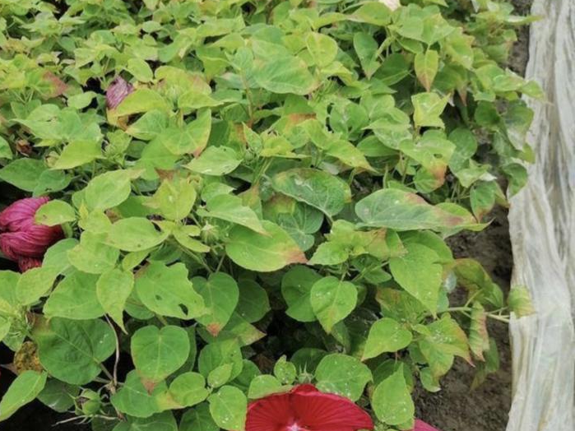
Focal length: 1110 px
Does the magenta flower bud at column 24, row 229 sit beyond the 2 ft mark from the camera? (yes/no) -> yes
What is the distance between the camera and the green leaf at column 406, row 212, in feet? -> 4.6 ft
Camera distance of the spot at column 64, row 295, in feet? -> 4.4 ft
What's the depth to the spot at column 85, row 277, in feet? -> 4.5 ft
